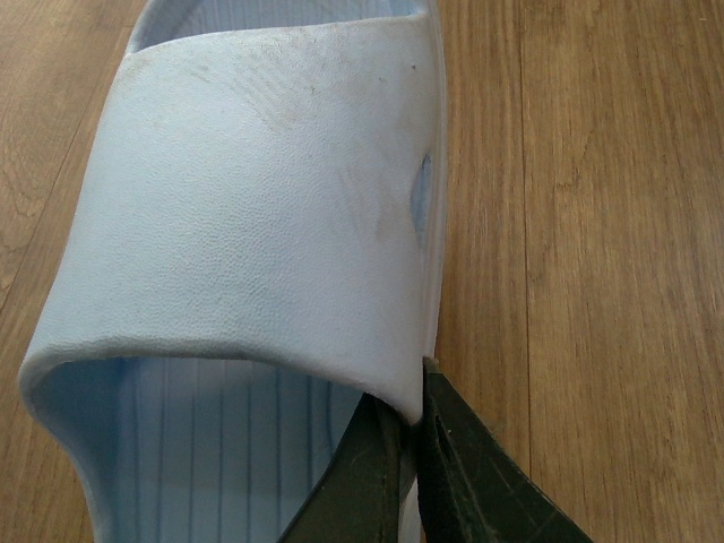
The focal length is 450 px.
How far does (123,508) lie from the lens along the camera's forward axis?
109 mm

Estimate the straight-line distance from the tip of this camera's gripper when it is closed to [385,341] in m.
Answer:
0.030

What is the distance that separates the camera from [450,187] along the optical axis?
0.190 meters

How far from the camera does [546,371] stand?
15.6cm

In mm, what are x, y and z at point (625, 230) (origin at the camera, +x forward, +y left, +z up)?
(174, -103, 18)

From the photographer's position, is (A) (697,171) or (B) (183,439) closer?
(B) (183,439)

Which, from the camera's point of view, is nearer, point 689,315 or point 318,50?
point 318,50

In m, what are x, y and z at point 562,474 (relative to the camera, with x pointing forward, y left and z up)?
(0.143, -0.064, -0.063)

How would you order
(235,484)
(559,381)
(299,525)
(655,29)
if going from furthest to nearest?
(655,29)
(559,381)
(235,484)
(299,525)

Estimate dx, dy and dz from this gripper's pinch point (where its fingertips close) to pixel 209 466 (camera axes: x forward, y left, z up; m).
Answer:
(0.014, 0.048, -0.027)

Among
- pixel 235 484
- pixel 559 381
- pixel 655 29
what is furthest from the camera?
pixel 655 29

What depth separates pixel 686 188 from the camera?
7.06 inches

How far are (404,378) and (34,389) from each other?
65mm

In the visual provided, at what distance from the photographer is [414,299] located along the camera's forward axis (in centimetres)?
8.5

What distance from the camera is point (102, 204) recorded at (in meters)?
0.079

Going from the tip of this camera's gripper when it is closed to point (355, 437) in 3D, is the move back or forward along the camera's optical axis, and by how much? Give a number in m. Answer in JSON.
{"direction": "back", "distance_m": 0.032}

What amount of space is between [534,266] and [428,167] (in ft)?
0.290

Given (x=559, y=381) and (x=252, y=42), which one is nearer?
(x=252, y=42)

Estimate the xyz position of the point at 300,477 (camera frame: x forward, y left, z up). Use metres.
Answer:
(0.115, 0.016, -0.051)

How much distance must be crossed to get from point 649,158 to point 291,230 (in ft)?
0.586

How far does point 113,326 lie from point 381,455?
0.146 ft

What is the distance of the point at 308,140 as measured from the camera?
79 millimetres

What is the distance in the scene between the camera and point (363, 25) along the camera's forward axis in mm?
93

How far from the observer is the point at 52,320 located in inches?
2.88

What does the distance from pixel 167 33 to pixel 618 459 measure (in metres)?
0.181

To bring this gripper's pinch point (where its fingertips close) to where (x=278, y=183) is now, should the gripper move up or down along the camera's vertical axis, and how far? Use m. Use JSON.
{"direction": "up", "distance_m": 0.037}

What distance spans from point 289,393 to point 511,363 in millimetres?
81
